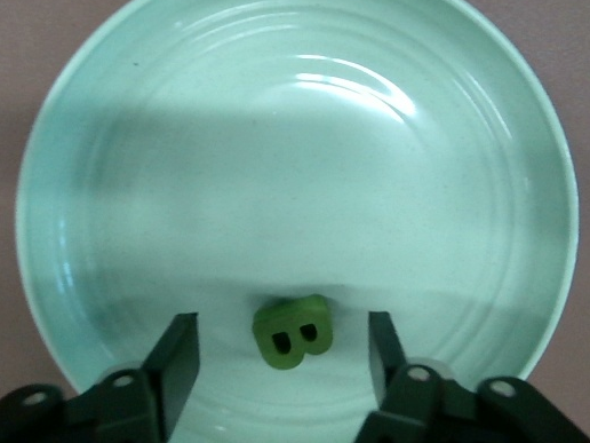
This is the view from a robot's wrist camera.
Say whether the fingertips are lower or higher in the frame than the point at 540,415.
Higher.
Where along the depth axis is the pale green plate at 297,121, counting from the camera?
0.169 m.
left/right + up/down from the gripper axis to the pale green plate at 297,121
Right 0.006 m / up 0.077 m.
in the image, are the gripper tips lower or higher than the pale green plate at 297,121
Lower.
